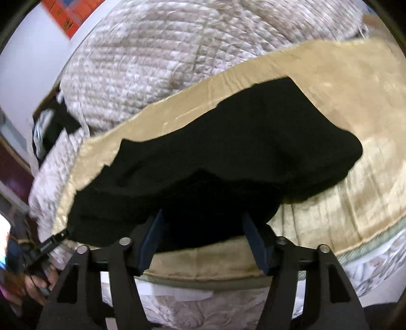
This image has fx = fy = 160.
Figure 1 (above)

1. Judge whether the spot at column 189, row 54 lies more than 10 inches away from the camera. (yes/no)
yes
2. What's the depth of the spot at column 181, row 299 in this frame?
4.6 inches
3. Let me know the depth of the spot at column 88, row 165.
17.9 inches
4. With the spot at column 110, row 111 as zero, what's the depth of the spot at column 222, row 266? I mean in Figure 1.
-16.1 inches
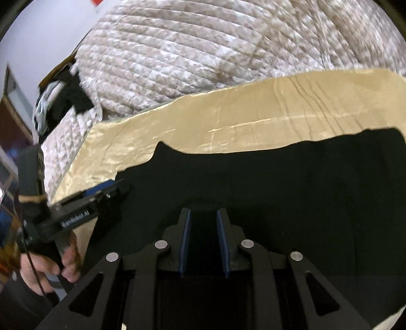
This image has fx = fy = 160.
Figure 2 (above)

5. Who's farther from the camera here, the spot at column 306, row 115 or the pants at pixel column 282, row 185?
the spot at column 306, row 115
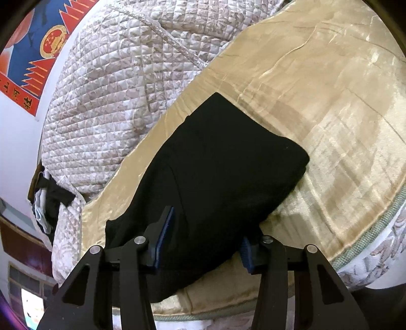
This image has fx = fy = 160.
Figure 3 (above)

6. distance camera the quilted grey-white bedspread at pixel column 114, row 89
15.2 inches
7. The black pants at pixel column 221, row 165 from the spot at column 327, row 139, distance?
3.8 inches
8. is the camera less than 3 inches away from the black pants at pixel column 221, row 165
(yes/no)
no
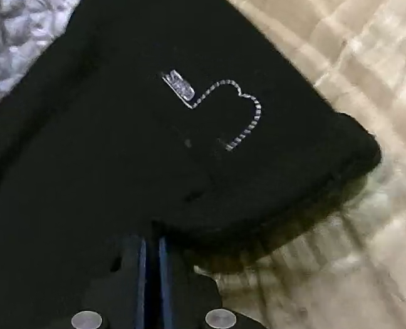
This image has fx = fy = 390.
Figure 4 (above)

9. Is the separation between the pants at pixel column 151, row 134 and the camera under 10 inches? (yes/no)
yes
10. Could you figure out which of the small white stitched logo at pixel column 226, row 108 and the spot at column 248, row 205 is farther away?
the small white stitched logo at pixel column 226, row 108
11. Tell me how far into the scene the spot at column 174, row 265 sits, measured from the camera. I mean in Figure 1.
5.2 inches
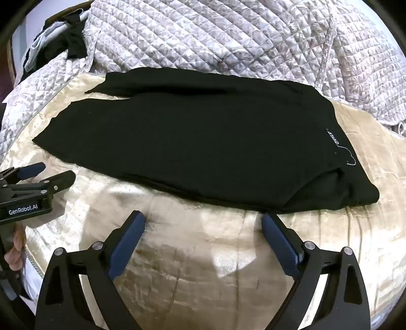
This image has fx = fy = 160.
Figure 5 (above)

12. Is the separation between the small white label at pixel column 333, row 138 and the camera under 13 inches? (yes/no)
yes
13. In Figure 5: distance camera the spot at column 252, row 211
4.4 inches
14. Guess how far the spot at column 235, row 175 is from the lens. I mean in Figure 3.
5.0 inches
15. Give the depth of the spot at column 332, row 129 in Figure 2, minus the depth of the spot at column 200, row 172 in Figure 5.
0.8 inches
